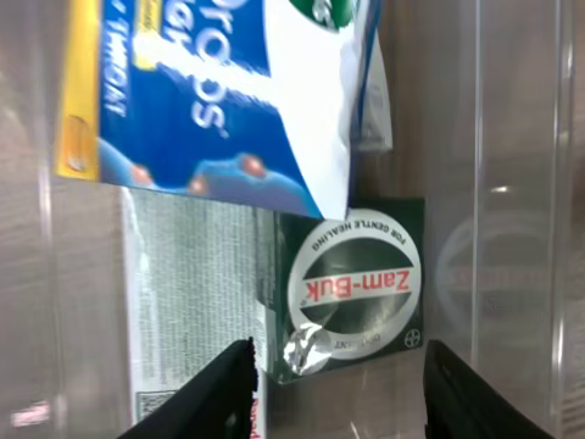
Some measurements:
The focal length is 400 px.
remaining fingertip advance to the green Zam box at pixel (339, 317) ... 52 millimeters
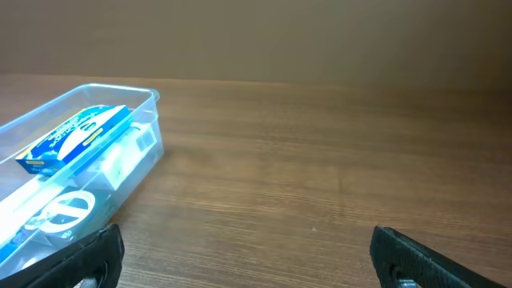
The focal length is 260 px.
remaining fingertip advance to the blue-and-yellow cardboard box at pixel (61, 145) ... 191 millimeters
